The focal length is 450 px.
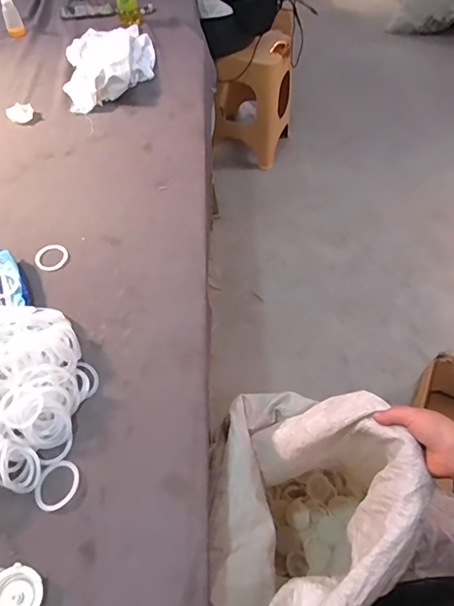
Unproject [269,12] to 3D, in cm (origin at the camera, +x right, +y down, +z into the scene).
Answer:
(18.1, -123.1, 190.5)

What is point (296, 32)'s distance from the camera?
207.5 cm

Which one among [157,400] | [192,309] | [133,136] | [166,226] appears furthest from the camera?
[133,136]

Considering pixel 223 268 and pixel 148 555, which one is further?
pixel 223 268

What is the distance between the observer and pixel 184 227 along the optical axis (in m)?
0.857

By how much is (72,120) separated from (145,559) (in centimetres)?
98.5

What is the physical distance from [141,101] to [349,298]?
0.992 metres

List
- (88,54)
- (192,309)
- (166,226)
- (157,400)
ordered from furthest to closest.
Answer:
(88,54), (166,226), (192,309), (157,400)

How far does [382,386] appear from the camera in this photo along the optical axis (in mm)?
1548

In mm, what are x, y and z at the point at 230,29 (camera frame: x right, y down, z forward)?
(15, -1127, 1850)

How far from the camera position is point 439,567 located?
3.043 feet

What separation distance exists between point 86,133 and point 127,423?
75.7 centimetres

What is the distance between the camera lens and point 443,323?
1650mm

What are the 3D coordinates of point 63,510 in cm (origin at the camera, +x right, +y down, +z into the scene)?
(-20.3, 25.8, 55.9)

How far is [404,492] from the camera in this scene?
1.603 ft

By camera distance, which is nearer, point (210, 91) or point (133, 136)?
point (133, 136)

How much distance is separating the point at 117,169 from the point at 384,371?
1109 millimetres

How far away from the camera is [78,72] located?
119.6 cm

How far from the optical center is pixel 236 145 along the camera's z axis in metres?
2.190

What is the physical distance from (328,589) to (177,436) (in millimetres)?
275

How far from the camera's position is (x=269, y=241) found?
6.127 ft

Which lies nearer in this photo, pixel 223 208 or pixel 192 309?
pixel 192 309

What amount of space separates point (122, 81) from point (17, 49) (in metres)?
0.413
